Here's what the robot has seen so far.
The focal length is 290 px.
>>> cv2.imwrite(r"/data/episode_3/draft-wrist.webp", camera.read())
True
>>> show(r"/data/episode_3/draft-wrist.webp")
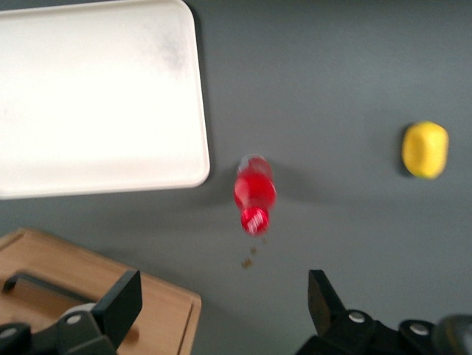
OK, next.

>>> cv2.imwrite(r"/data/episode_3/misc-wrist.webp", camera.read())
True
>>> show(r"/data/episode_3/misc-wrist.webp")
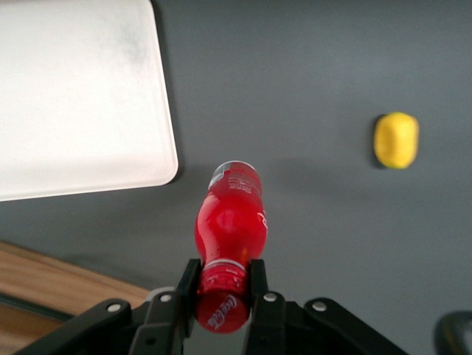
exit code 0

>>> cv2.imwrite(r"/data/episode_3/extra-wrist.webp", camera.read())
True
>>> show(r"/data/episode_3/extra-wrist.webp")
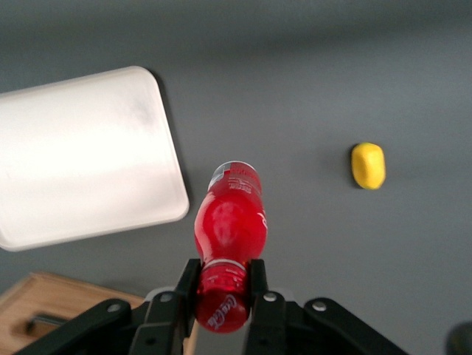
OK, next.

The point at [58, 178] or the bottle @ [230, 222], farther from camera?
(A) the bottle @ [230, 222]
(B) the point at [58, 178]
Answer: (B) the point at [58, 178]
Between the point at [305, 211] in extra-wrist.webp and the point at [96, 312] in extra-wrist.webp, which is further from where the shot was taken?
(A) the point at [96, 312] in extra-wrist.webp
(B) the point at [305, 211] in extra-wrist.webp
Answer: (B) the point at [305, 211] in extra-wrist.webp
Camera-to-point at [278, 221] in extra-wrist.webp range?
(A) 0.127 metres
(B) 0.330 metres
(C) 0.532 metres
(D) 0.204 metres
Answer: (C) 0.532 metres
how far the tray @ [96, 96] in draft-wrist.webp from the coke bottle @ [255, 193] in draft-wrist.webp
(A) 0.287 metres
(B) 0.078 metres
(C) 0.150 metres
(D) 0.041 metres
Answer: (A) 0.287 metres
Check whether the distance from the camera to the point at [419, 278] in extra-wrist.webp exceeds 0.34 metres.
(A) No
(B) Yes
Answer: (B) Yes
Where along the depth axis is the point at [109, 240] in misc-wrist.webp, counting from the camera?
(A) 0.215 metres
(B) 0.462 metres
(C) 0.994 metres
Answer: (B) 0.462 metres
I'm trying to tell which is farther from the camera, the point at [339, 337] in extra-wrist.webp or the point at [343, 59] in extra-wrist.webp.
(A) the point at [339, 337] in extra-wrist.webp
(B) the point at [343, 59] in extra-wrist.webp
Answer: (B) the point at [343, 59] in extra-wrist.webp
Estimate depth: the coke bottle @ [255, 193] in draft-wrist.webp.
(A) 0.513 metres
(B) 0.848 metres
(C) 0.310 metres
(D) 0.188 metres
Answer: (C) 0.310 metres
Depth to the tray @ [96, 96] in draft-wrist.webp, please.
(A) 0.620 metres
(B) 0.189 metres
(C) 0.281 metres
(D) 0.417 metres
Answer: (D) 0.417 metres
